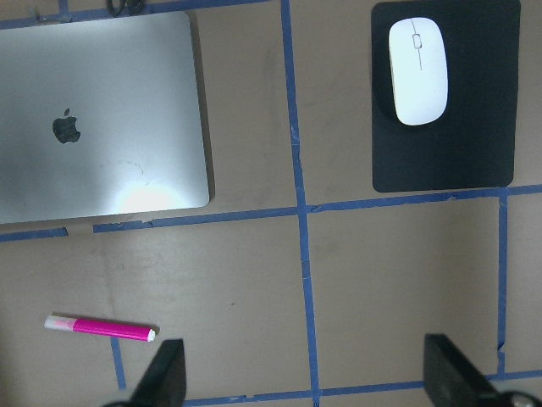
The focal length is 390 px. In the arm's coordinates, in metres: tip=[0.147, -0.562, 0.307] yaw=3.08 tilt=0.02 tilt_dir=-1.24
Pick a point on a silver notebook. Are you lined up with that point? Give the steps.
Silver notebook: pixel (102, 139)
Going straight down, the gripper lands at: (285, 226)
Error right in the picture ≈ -0.205 m
Error up in the picture ≈ 0.109 m
Picture right, in the arm's axes = (cos(yaw), sin(yaw)) = (cos(3.08), sin(3.08)) = (-0.998, 0.062)
Picture up, in the arm's axes = (-sin(yaw), cos(yaw)) = (-0.062, -0.998)
Move = error right × picture right + error up × picture up = -0.205 × (-0.998, 0.062) + 0.109 × (-0.062, -0.998) = (0.198, -0.121) m
New position = tip + move = (0.147, -0.562) + (0.198, -0.121) = (0.345, -0.683) m
Length of the move = √(0.198² + (-0.121)²) = 0.232 m
Lined up (within 0.02 m)? 0.232 ≥ 0.02, so no
